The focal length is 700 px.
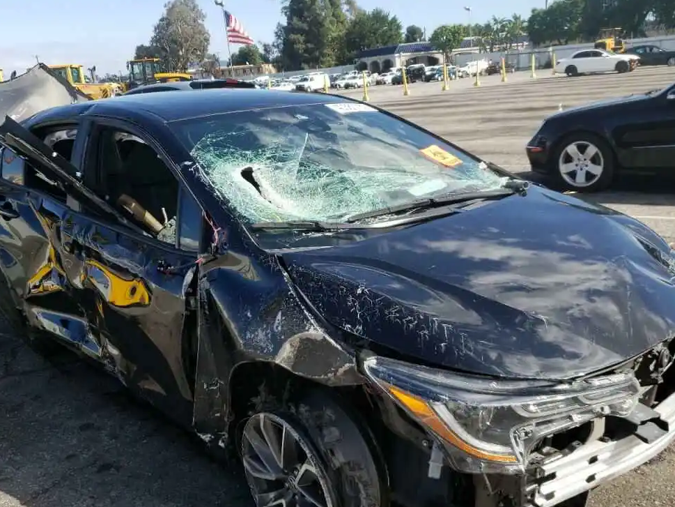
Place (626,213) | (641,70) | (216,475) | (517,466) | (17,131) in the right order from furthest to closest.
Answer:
(641,70)
(626,213)
(17,131)
(216,475)
(517,466)

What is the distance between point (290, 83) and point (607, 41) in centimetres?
2553

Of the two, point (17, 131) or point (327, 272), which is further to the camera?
point (17, 131)

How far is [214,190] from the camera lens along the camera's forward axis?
3078 mm

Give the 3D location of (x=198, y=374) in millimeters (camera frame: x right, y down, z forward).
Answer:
(-586, 511, 2954)

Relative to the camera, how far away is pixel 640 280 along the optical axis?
2.73 meters

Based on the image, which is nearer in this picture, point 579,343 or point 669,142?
point 579,343

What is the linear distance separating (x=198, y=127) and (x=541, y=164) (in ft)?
21.3

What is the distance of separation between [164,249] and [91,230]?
0.74 m

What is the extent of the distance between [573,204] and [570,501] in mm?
1711

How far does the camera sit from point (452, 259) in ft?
8.92

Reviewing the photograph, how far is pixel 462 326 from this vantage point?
2.33 metres

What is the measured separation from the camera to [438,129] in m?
17.3

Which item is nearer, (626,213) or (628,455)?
(628,455)

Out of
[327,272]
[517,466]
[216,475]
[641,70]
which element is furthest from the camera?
[641,70]

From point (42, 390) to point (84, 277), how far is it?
1282 mm

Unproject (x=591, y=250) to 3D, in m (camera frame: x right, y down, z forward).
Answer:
(1.04, -0.01, 2.88)

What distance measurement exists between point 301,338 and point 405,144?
72.6 inches

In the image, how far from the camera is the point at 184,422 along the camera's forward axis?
10.5 feet

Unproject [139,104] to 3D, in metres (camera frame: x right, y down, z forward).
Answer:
(-1.06, -0.79, 3.81)

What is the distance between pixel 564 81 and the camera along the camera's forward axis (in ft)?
117

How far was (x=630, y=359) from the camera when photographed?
2.41m

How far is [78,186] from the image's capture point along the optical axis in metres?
3.80
